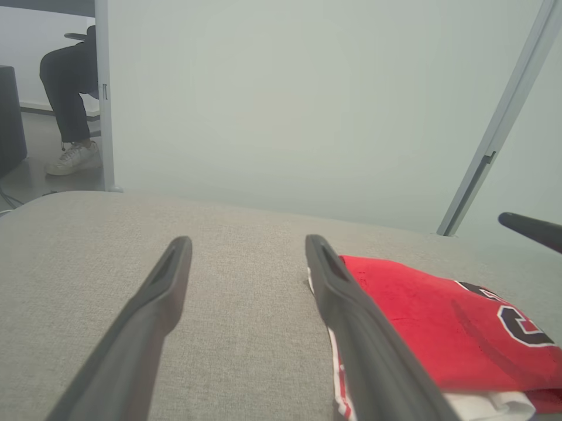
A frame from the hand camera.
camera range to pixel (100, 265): 283 millimetres
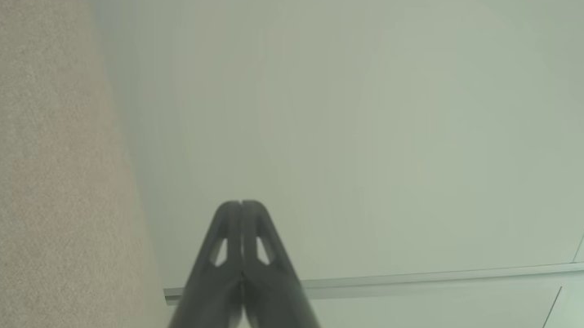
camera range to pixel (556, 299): 1042 millimetres
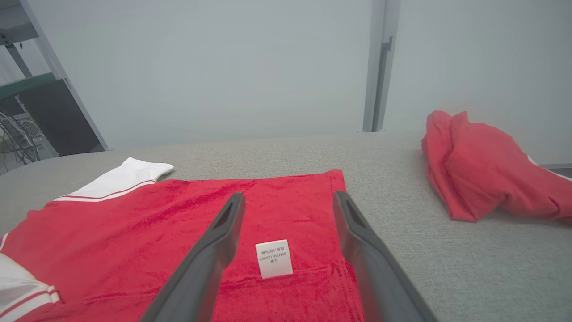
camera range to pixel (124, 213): 266 millimetres
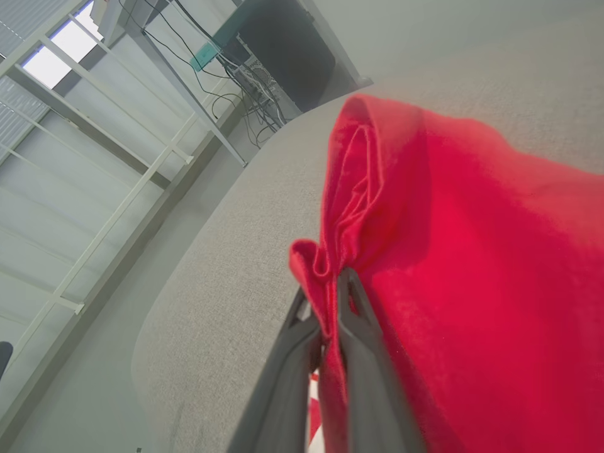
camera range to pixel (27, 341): 1902 millimetres
